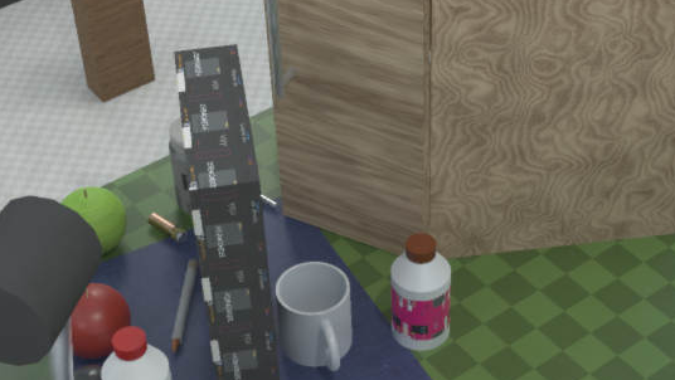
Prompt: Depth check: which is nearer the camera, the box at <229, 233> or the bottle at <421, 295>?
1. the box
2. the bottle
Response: 1. the box

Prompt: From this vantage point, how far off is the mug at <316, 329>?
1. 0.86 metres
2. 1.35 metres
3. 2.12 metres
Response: 2. 1.35 metres

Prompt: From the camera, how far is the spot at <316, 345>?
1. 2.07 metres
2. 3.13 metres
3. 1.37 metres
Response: 3. 1.37 metres

